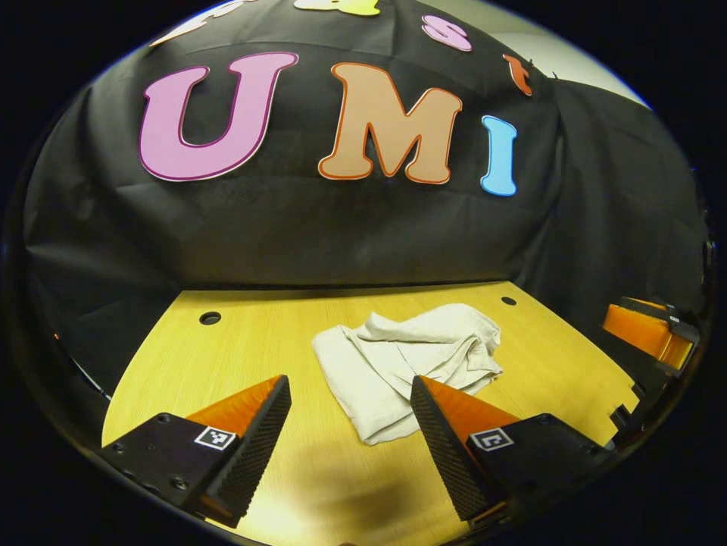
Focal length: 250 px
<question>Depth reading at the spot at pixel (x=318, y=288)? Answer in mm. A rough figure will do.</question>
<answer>603</answer>
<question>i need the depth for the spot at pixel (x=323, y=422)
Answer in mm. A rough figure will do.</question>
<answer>272</answer>
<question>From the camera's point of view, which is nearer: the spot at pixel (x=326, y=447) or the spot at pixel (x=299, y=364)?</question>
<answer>spot at pixel (x=326, y=447)</answer>
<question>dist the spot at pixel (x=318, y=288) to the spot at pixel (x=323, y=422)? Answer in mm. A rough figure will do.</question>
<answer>386</answer>
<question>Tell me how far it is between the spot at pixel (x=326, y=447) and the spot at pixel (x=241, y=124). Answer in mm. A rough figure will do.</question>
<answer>556</answer>
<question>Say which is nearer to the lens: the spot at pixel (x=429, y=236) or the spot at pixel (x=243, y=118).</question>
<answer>spot at pixel (x=243, y=118)</answer>
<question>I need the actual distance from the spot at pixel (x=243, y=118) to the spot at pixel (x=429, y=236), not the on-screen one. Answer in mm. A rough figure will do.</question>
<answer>481</answer>
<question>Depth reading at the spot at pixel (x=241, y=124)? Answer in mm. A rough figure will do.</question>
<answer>289</answer>
